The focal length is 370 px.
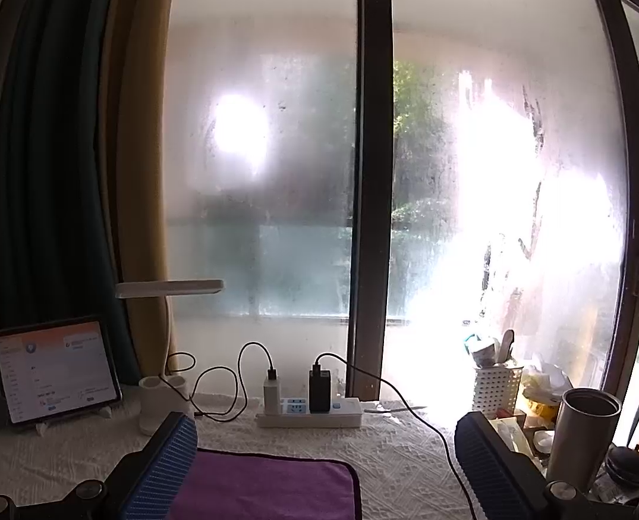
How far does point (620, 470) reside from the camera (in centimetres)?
32.6

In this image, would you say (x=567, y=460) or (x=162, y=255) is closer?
(x=567, y=460)

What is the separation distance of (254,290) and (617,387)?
1131 mm

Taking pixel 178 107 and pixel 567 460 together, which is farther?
pixel 178 107

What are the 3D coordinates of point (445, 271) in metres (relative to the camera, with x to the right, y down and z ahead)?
(0.282, 0.021, 0.791)

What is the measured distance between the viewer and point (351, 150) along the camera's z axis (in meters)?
0.792

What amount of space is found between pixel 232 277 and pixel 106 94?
1.590 ft

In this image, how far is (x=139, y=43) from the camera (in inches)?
21.85

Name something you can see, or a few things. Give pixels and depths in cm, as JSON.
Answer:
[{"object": "white holder", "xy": [494, 390], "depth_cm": 57.1}, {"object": "steel tumbler", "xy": [583, 438], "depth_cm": 31.6}]

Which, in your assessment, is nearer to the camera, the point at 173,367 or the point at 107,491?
the point at 107,491

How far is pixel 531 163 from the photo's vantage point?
77.7 centimetres

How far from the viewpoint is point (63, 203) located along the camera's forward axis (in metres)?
0.615

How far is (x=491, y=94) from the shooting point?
75.7 centimetres

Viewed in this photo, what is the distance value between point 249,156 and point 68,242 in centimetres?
43.1

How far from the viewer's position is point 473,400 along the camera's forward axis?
578 mm

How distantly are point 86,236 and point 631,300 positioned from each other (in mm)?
1387

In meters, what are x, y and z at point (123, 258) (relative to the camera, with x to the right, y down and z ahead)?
(-0.368, -0.013, 0.625)

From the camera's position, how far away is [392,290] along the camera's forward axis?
0.789 meters
